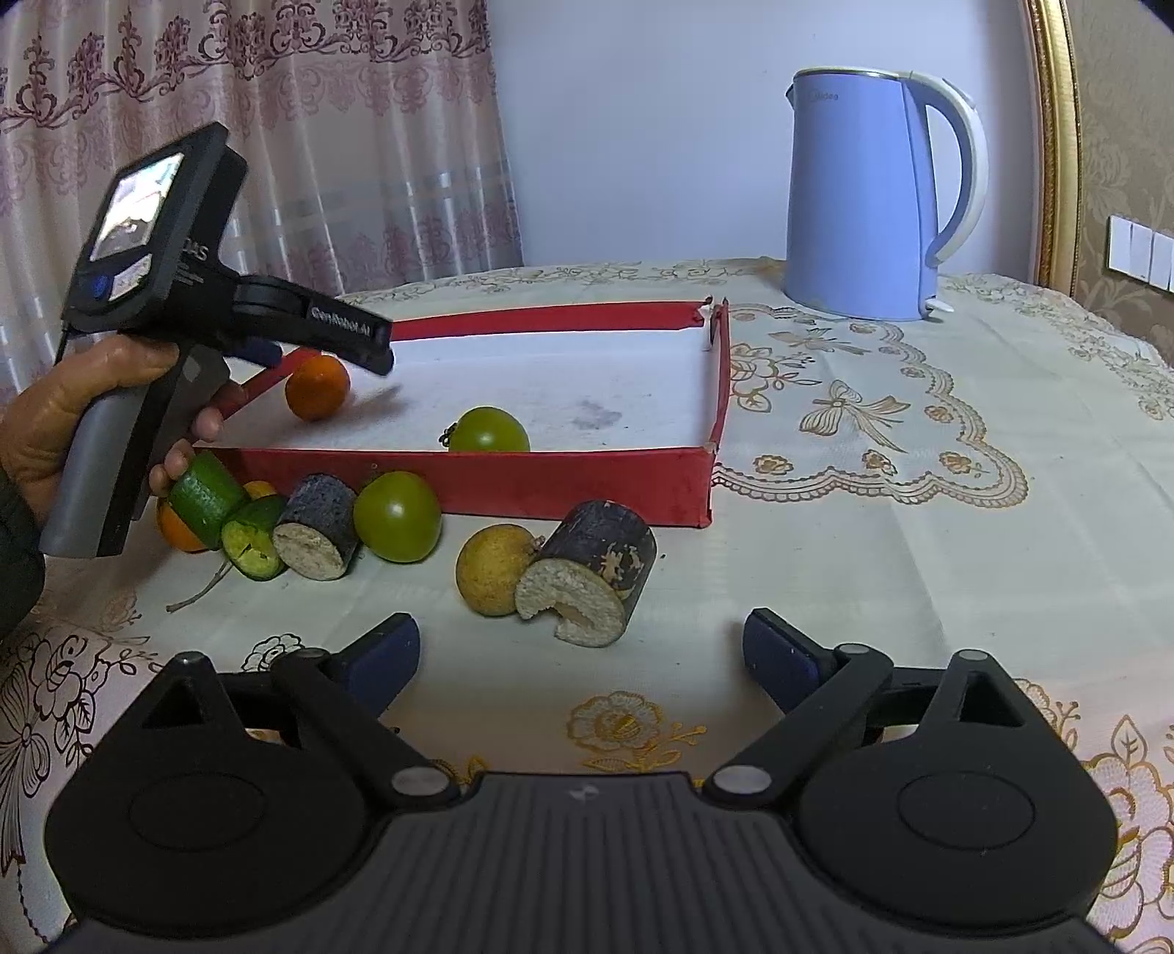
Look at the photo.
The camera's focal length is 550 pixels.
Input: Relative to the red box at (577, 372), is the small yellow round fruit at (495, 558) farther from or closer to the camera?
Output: closer
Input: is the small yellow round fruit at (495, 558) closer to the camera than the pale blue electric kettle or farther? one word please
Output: closer
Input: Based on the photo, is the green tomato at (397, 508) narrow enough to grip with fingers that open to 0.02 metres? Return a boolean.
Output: false
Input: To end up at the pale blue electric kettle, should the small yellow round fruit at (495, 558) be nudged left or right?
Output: right
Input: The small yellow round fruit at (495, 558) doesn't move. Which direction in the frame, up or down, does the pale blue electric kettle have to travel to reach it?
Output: down
